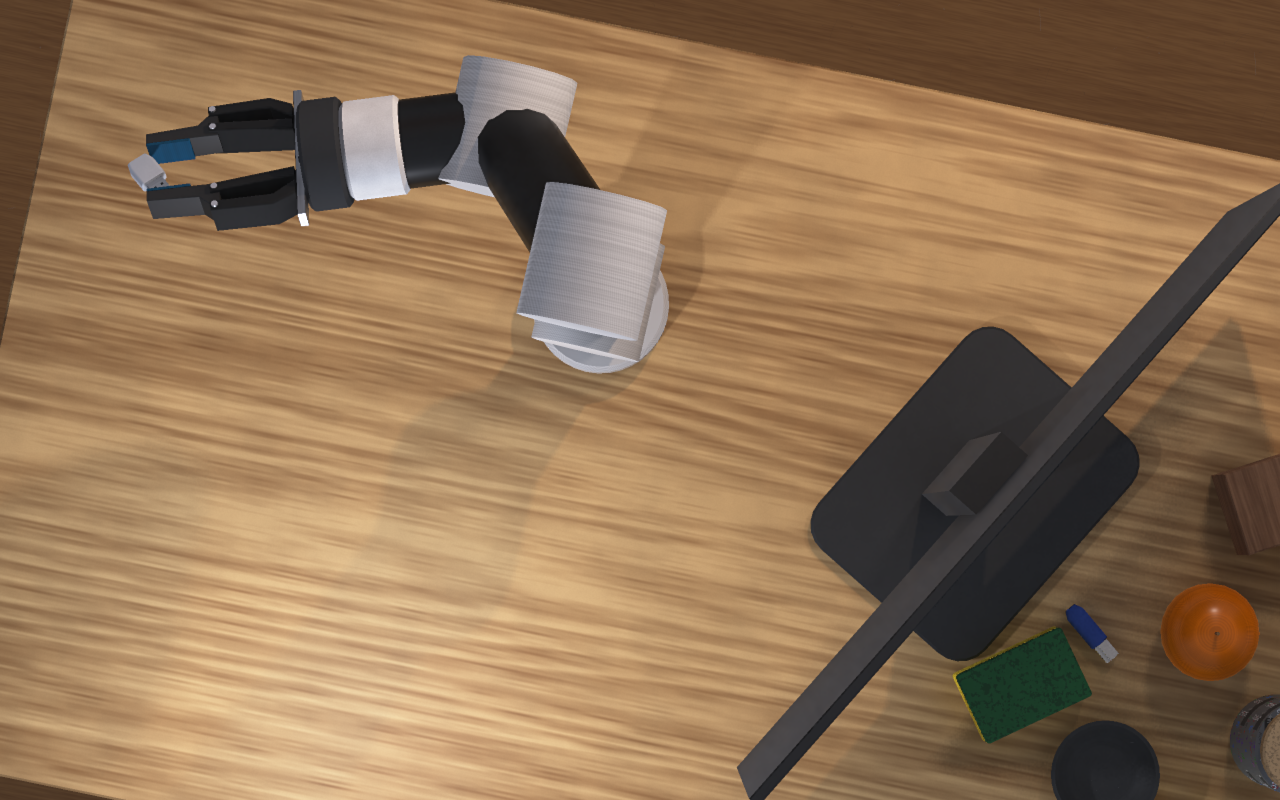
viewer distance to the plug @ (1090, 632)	10 ft
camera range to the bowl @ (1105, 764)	10 ft
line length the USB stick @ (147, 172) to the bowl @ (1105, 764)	3 ft
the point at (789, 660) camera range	10 ft
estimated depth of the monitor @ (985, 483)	9 ft
